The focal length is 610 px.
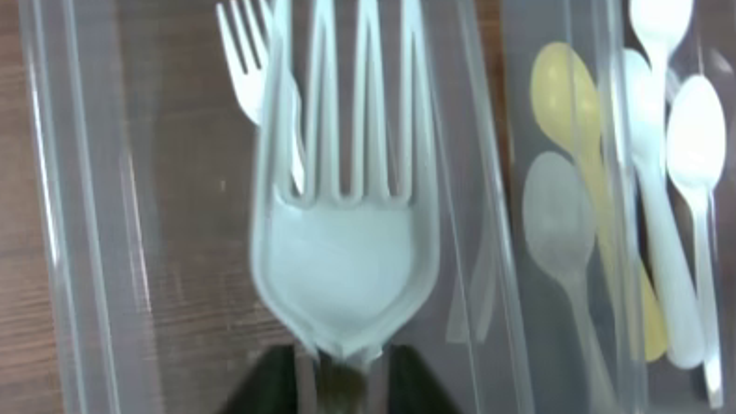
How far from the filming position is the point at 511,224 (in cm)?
29.6

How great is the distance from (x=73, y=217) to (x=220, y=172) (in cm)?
6.5

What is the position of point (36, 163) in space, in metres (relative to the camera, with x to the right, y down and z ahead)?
(-0.142, -0.019, 0.252)

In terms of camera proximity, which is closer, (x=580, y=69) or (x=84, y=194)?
(x=84, y=194)

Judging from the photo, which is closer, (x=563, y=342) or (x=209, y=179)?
(x=209, y=179)

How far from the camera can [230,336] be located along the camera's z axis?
0.269 metres

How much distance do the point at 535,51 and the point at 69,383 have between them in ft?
0.857

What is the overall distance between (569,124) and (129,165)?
0.679 ft

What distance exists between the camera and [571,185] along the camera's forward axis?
0.298m

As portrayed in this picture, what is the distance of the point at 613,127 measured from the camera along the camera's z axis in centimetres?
29.7

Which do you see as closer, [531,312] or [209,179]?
[209,179]

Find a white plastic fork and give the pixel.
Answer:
(343, 198)

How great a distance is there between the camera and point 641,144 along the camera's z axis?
30.0 cm

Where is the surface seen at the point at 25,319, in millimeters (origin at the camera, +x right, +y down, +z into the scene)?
(-143, 47, 251)

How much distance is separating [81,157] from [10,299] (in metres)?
0.065

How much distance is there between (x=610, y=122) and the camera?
297 millimetres

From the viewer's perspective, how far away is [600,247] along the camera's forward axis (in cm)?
30.3

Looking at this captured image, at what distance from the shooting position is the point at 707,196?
31.2 centimetres
